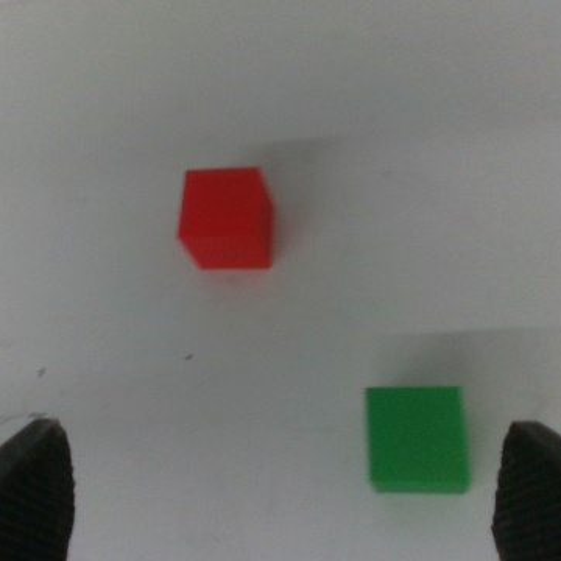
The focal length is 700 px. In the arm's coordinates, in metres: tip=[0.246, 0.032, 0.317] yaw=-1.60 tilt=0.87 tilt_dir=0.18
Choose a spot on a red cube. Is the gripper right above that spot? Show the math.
Red cube: at (226, 218)
Spot straight below the gripper: below the image
Gap right in the image ≈ -0.076 m
Gap up in the image ≈ 0.213 m
Image right, in the arm's axes = (cos(yaw), sin(yaw)) = (cos(-1.60), sin(-1.60)) = (-0.029, -1.000)
Image up, in the arm's axes = (-sin(yaw), cos(yaw)) = (1.000, -0.029)
Move = gap right × image right + gap up × image up = -0.076 × (-0.029, -1.000) + 0.213 × (1.000, -0.029) = (0.215, 0.070) m
New position = tip + move = (0.246, 0.032) + (0.215, 0.070) = (0.461, 0.102) m
Distance to move = √(0.215² + 0.070²) = 0.226 m
Lined up (within 0.02 m)? 0.226 ≥ 0.02, so no
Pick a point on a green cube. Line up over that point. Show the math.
Green cube: at (416, 440)
Spot straight below the gripper: below the image
Gap right in the image ≈ 0.021 m
Gap up in the image ≈ 0.073 m
Image right, in the arm's axes = (cos(yaw), sin(yaw)) = (cos(-1.60), sin(-1.60)) = (-0.029, -1.000)
Image up, in the arm's axes = (-sin(yaw), cos(yaw)) = (1.000, -0.029)
Move = gap right × image right + gap up × image up = 0.021 × (-0.029, -1.000) + 0.073 × (1.000, -0.029) = (0.072, -0.023) m
New position = tip + move = (0.246, 0.032) + (0.072, -0.023) = (0.318, 0.009) m
Distance to move = √(0.072² + (-0.023)²) = 0.076 m
Lined up before the move (within 0.02 m)? 0.076 ≥ 0.02, so no
